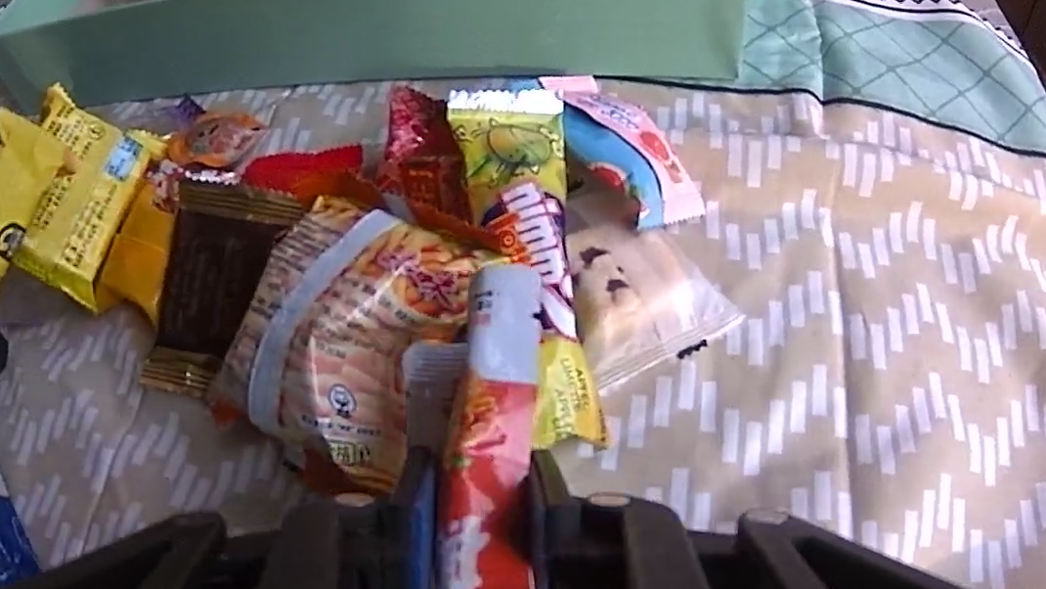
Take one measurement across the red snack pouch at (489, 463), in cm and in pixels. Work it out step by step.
Actual size ≈ 1.5 cm
Endpoints: (443, 463), (530, 463)
Size in pixels = 530 - 443 = 87 px
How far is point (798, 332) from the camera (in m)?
0.217
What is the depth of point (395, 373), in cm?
18.7
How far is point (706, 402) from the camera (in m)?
0.210
